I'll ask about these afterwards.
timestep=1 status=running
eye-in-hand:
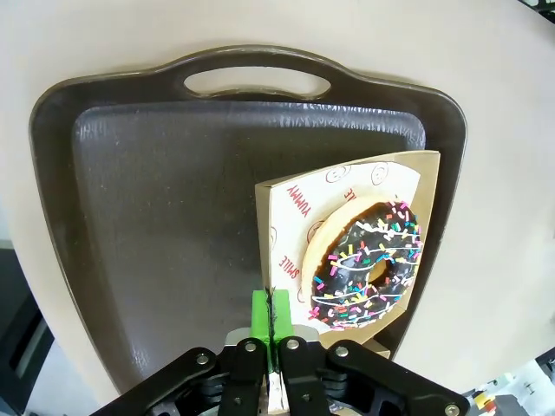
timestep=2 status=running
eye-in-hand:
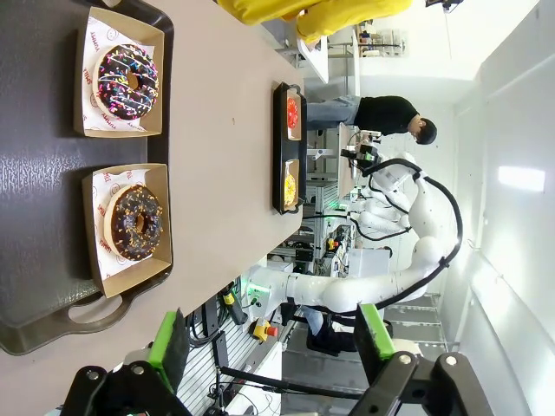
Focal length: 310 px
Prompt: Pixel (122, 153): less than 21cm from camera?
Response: no

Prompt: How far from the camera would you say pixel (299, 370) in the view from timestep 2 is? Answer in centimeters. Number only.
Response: 365.0

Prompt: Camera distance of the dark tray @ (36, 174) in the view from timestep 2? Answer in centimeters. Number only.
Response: 24.7

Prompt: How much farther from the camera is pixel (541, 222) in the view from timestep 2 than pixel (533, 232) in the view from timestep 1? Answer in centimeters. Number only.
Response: 152.0

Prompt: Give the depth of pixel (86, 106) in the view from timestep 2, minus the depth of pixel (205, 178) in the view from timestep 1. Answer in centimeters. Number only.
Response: 8.2

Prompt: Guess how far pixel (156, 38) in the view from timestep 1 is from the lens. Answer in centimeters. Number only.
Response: 16.1

